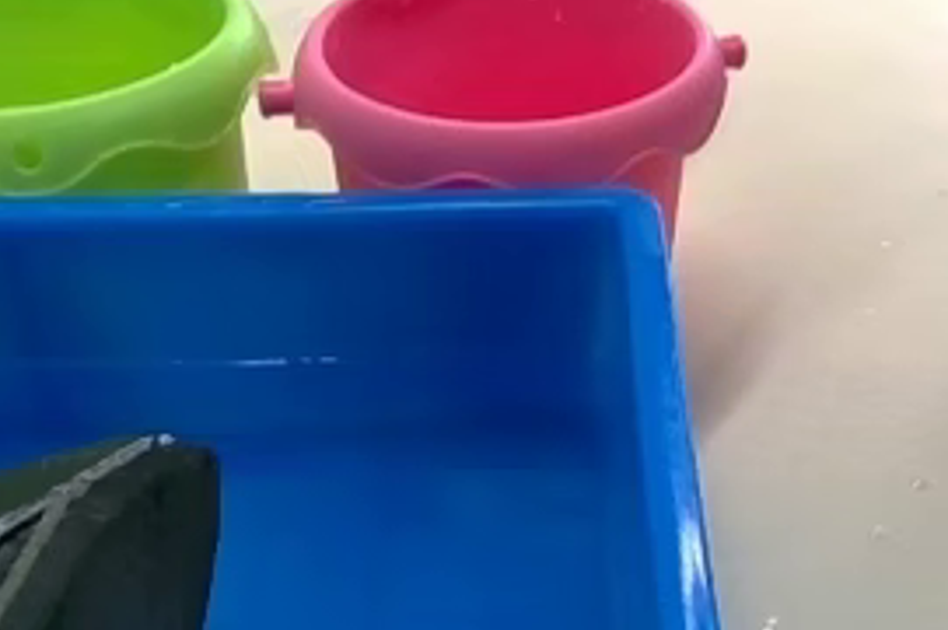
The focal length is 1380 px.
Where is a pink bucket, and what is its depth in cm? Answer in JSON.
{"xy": [484, 71], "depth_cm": 42.3}
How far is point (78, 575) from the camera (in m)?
0.070
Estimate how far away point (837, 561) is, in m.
0.342
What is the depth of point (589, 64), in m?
0.417
